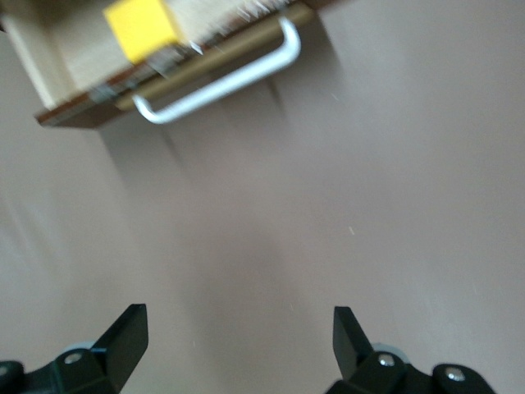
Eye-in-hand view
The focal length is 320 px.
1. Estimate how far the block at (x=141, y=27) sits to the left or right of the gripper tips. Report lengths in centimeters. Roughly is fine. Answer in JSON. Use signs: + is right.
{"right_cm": -10}
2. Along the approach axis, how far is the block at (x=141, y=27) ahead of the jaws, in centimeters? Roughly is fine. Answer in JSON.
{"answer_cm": 14}
